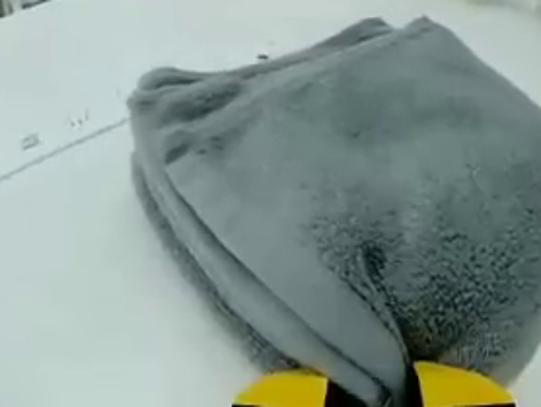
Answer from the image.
i need the depth for the spot at pixel 205,240
(in inches)
Answer: 5.4
Under 30 inches from the camera, the spot at pixel 96,92? Yes or no?
Answer: yes
does the spot at pixel 265,277 exceed 10 inches in distance from the camera
Yes or no?
Answer: no
